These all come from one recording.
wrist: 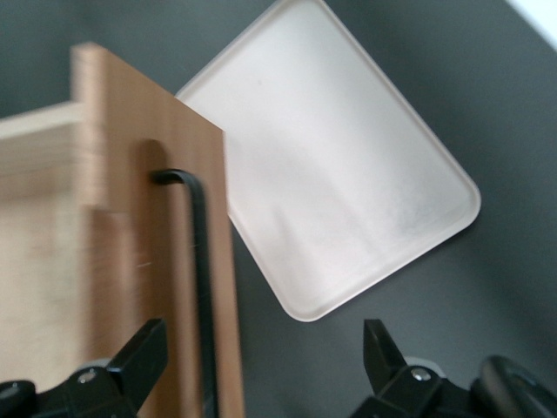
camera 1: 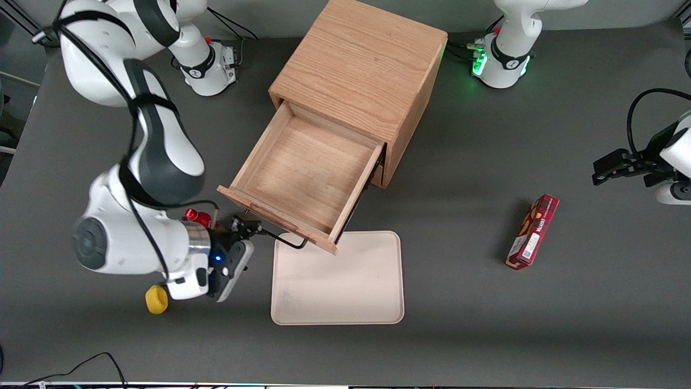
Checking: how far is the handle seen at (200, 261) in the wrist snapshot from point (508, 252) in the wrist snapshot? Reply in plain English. The handle seen at (200, 261) in the wrist snapshot and point (508, 252) in the wrist snapshot are 36 cm apart.
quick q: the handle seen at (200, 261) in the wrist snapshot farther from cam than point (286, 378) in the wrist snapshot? No
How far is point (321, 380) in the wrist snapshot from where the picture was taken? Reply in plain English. The range from the camera to point (321, 380) in the wrist snapshot is 43 cm.
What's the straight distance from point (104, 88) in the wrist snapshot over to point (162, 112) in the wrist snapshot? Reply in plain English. Going straight from point (104, 88) in the wrist snapshot to point (162, 112) in the wrist snapshot covers 4 cm.
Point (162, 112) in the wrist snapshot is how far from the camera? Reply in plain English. The depth of point (162, 112) in the wrist snapshot is 20 cm.
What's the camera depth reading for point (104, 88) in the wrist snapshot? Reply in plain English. Point (104, 88) in the wrist snapshot is at a depth of 16 cm.
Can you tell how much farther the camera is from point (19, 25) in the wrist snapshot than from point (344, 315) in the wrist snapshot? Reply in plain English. Along the depth axis, point (19, 25) in the wrist snapshot lies beyond point (344, 315) in the wrist snapshot by 23 cm.
